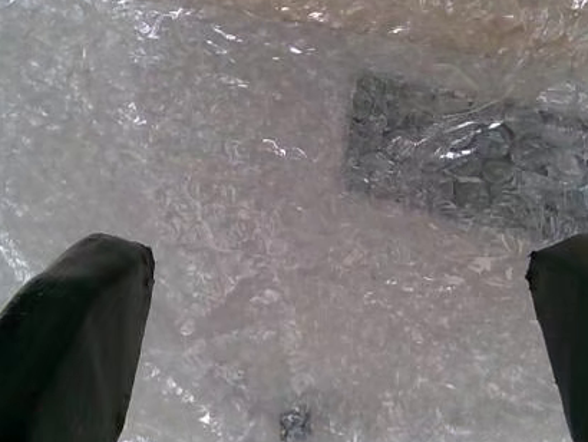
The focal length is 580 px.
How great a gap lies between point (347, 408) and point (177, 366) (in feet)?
0.249

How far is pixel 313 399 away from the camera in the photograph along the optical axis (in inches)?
9.37

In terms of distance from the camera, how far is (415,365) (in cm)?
21.2

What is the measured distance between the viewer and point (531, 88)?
0.153m

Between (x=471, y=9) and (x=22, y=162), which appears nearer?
(x=471, y=9)

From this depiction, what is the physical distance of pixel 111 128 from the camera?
20.5 centimetres

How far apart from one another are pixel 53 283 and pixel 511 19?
0.127m

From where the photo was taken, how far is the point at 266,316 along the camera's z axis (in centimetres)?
22.3

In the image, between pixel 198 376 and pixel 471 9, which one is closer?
pixel 471 9

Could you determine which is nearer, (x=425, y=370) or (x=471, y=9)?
(x=471, y=9)

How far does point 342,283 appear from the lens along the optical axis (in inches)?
8.07

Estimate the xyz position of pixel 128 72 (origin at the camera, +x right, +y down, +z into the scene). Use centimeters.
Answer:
(-5.4, -4.9, 19.0)

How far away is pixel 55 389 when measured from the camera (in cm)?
6.2

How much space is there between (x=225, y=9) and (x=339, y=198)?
0.067 metres

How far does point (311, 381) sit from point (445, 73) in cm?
13.3

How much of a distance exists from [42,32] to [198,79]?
60 millimetres

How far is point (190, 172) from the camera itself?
0.201 m

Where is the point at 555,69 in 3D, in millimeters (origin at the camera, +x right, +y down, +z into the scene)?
(67, -39, 149)

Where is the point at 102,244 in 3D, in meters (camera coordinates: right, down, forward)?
(-0.030, 0.004, 0.091)

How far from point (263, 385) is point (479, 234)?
0.114 m

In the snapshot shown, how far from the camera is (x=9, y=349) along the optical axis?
6.3cm
